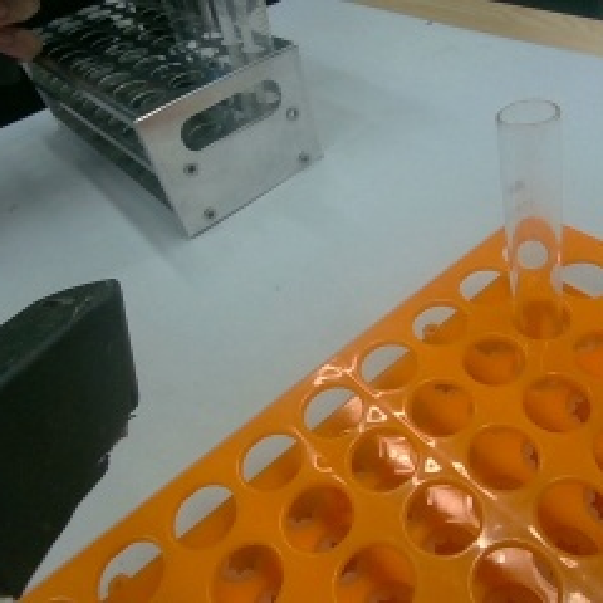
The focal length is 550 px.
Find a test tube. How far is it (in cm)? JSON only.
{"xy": [528, 119], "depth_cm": 12.9}
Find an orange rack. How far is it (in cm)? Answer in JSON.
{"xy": [476, 466], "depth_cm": 14.4}
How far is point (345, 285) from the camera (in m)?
0.27
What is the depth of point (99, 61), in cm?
33.4
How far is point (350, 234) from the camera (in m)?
0.29
